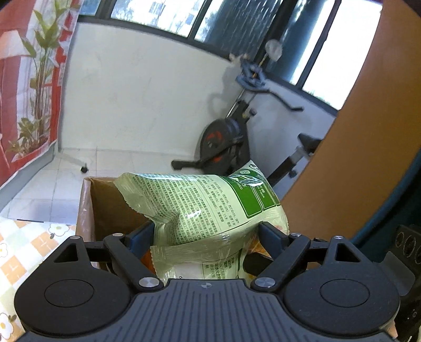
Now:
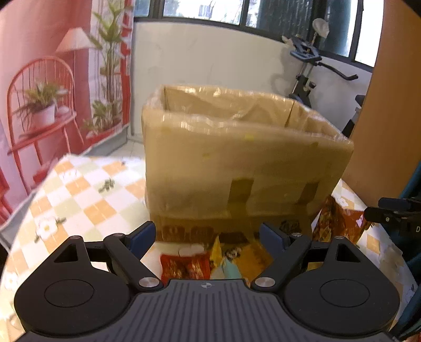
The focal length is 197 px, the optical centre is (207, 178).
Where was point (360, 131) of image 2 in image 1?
[302, 185]
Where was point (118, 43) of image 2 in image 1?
[54, 49]
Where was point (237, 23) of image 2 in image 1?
[186, 34]
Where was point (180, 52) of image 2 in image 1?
[119, 62]
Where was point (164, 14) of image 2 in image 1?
[112, 15]
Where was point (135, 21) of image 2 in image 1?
[78, 22]
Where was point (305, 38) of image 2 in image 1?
[254, 57]
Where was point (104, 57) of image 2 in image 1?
[36, 66]
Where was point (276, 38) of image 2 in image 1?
[223, 55]
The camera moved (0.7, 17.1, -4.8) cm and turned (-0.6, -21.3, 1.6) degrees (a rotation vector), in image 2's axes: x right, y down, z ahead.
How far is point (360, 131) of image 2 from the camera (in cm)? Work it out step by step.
Same point in image 1: (302, 185)
Lens distortion: too large to triangulate
Depth ≈ 51.8 cm
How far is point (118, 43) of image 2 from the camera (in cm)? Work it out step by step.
Same point in image 1: (54, 49)
Lens distortion: too large to triangulate
Depth ≈ 92.7 cm
